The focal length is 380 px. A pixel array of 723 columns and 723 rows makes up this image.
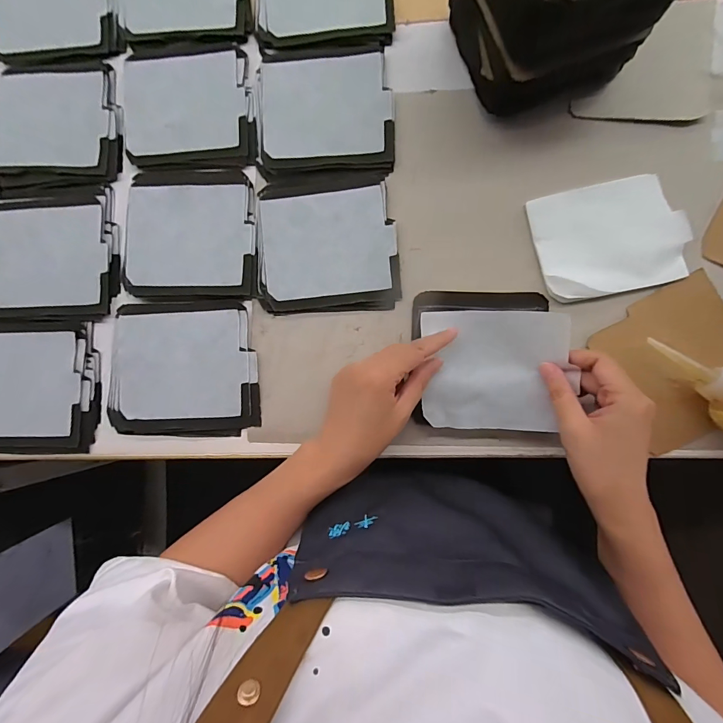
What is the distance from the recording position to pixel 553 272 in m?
0.368

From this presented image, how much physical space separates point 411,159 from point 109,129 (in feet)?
1.090

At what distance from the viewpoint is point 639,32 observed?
0.324 m

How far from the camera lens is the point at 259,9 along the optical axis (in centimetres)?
41.2

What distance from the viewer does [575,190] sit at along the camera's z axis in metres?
0.374

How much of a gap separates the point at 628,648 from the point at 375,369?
235 mm

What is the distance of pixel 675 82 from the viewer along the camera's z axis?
0.373 meters

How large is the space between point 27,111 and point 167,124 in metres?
0.154

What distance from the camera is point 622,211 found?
36.7 centimetres

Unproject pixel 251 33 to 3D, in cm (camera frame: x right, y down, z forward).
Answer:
(-11.9, -35.5, 41.4)

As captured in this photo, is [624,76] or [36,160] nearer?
[624,76]

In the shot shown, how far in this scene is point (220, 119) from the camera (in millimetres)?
408

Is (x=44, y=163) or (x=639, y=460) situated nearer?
(x=639, y=460)

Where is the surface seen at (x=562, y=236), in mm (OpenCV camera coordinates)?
(196, -122, 372)

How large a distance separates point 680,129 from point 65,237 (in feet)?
2.081

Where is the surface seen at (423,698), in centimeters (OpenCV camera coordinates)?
(3.1, 16.7, 19.0)

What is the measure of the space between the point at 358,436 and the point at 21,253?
40.9 centimetres

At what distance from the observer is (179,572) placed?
26.9 centimetres

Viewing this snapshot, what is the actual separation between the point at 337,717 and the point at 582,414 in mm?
254

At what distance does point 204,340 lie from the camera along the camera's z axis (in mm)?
389

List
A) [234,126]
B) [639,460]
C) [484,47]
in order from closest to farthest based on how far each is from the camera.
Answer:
[639,460] < [484,47] < [234,126]

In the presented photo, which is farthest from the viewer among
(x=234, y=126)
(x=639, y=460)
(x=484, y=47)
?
(x=234, y=126)

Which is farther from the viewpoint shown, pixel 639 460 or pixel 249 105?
pixel 249 105
